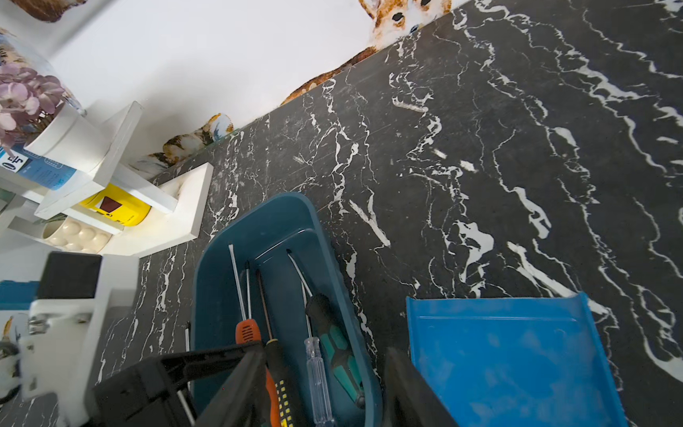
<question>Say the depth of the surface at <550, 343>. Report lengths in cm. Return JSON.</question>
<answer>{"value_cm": 20.9}</answer>
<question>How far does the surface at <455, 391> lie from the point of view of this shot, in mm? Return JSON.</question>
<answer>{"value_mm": 217}</answer>
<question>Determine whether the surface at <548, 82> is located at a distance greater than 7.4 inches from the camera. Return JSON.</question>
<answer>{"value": true}</answer>
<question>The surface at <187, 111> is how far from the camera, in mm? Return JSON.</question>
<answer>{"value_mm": 553}</answer>
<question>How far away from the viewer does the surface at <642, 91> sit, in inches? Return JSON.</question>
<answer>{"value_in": 10.6}</answer>
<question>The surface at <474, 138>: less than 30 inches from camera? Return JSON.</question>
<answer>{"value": true}</answer>
